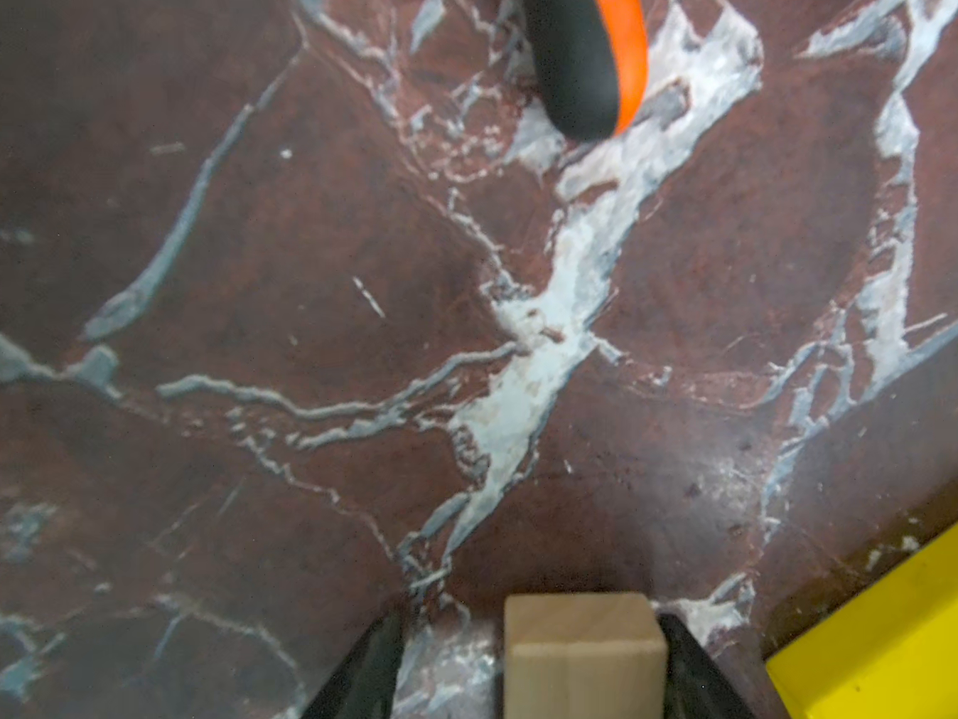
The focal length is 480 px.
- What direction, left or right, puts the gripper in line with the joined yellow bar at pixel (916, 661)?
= right
